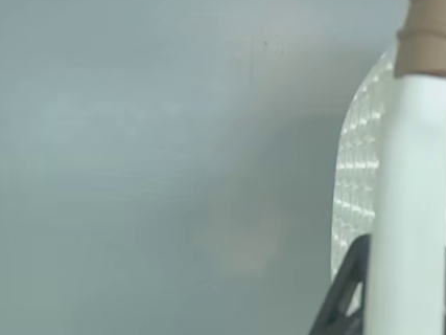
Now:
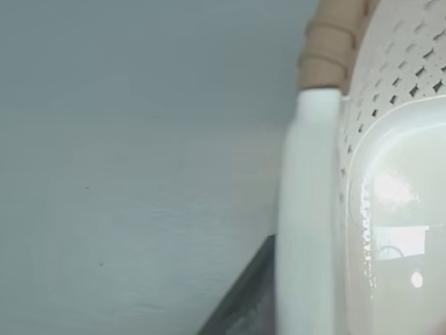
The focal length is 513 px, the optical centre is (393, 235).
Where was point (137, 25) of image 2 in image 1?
out of view
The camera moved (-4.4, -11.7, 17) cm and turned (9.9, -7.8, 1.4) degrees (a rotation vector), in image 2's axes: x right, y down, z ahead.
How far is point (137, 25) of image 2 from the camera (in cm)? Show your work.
In image 1: out of view, so can't triangulate
Depth ~ 23.9 cm
